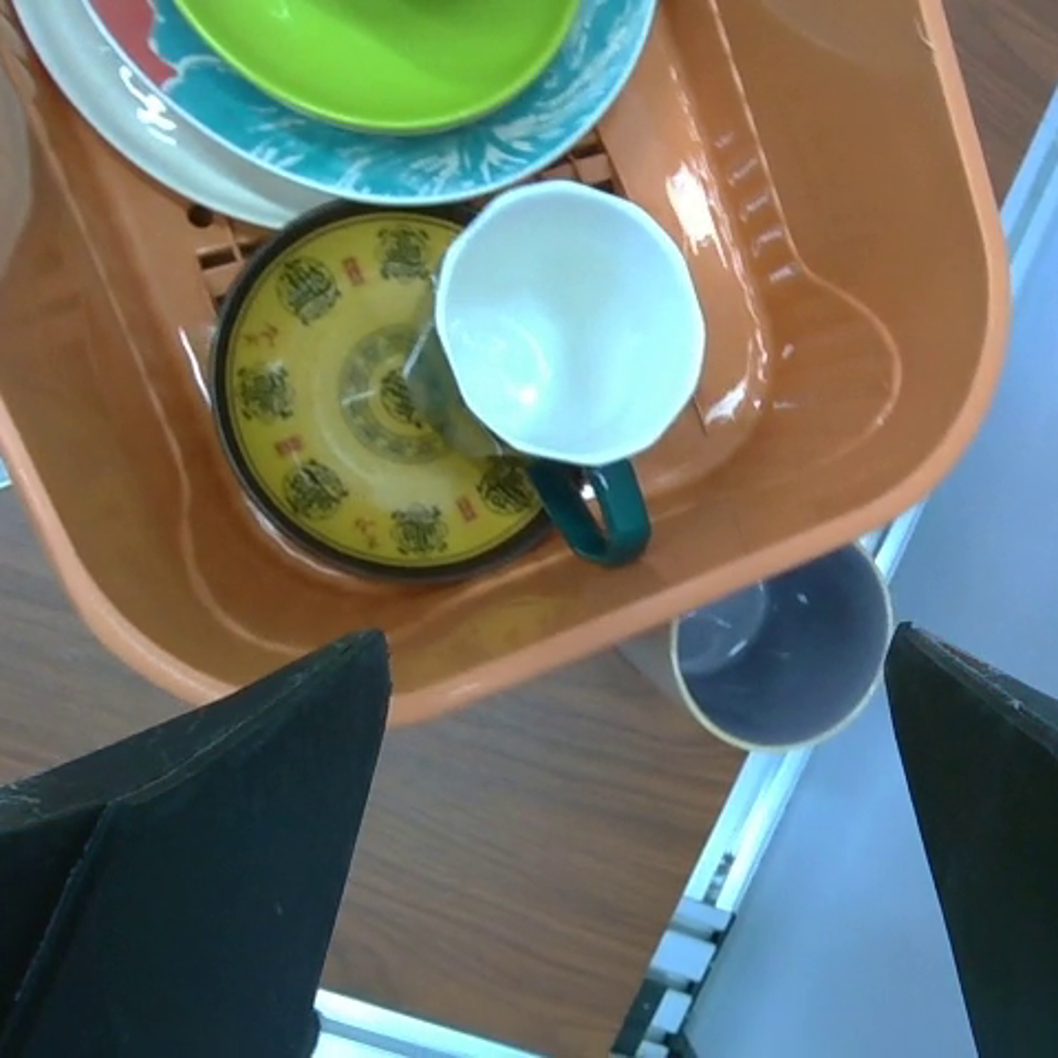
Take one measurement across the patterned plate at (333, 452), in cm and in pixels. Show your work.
Real size: about 14.1 cm
Edges: (313, 212), (412, 578)
Size in pixels = sqrt((412 - 313)^2 + (578 - 212)^2) = 379 px
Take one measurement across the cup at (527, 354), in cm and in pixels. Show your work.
Real size: about 7.8 cm
Edges: (435, 325), (686, 404)
Size in pixels = sqrt((686 - 435)^2 + (404 - 325)^2) = 263 px
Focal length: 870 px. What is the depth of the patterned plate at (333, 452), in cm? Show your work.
Distance from the camera = focal length * real size / size in pixels = 870 * 14.1 / 379 = 32.4 cm
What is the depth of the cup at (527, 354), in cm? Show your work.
Distance from the camera = focal length * real size / size in pixels = 870 * 7.8 / 263 = 25.8 cm
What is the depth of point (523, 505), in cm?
36.4
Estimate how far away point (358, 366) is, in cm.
33.9
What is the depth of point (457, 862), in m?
0.401
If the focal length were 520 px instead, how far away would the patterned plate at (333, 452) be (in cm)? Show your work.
Distance from the camera = focal length * real size / size in pixels = 520 * 14.1 / 379 = 19.3 cm
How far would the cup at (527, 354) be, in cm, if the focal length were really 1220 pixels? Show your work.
Distance from the camera = focal length * real size / size in pixels = 1220 * 7.8 / 263 = 36.2 cm
